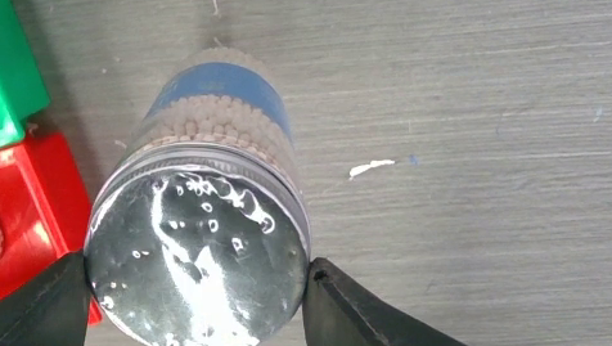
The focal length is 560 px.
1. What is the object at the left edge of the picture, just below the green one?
It is a bright red object with a smooth, shiny surface, only partly in view.
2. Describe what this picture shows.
A gripper with dark fingers holds a clear container with a shiny silver-grey top, a blue band and small beige pellets inside, above a grey wood-grain surface with red and green objects at the left.
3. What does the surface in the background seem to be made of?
It looks like grey wood or a wood-effect laminate.
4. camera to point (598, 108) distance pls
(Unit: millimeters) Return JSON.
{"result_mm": 384}
